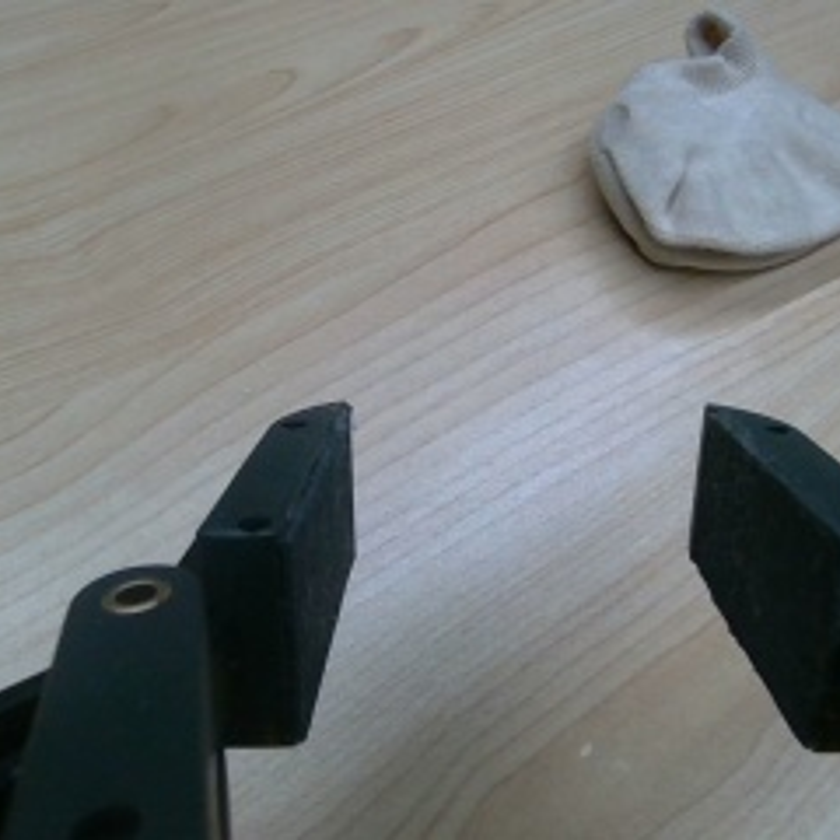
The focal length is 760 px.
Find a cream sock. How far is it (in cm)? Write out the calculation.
Location: (743, 173)
Endpoints: (627, 88), (820, 239)
Span in the image = √((820 − 627)² + (239 − 88)²) = 245 px
Actual span ≈ 6.5 cm
Depth = focal length × actual span / span in the image = 760 × 6.5 / 245 = 20.2 cm
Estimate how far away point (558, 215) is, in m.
0.216
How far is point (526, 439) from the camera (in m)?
0.172
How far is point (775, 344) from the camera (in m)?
0.191
